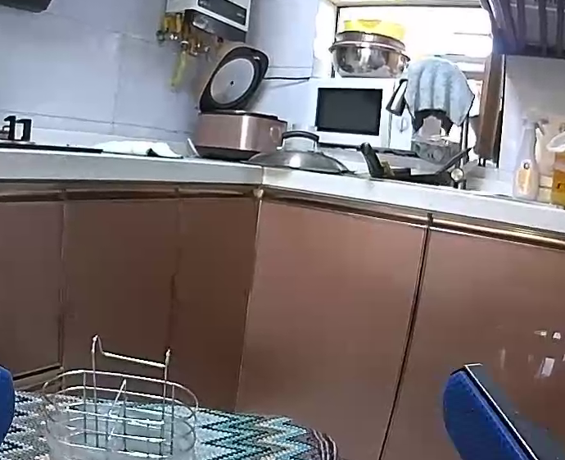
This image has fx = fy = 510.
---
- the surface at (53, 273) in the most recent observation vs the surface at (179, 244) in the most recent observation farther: surface at (179, 244) in the most recent observation
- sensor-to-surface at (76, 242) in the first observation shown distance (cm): 82.7
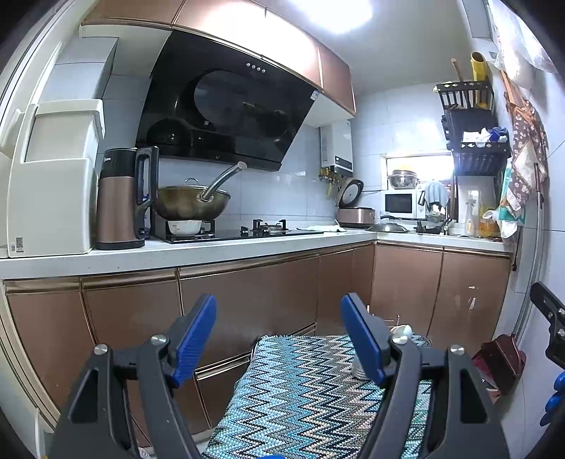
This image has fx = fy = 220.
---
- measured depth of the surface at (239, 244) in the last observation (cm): 61.0
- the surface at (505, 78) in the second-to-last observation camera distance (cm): 147.8
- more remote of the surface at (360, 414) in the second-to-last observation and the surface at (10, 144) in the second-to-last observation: surface at (360, 414) in the second-to-last observation
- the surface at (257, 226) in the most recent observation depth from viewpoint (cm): 102.5
